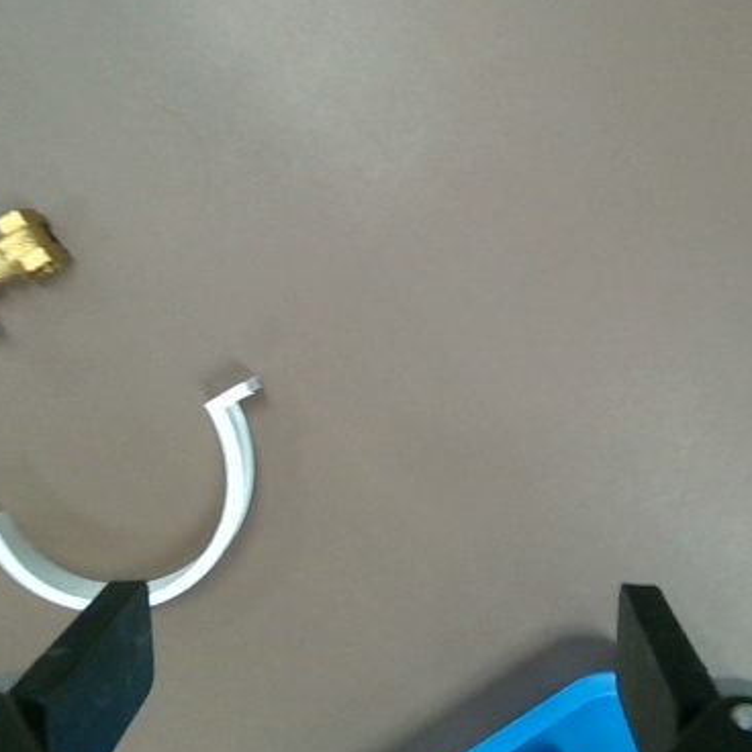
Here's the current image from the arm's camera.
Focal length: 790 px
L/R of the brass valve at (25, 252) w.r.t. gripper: left
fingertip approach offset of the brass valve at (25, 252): 28.4 cm
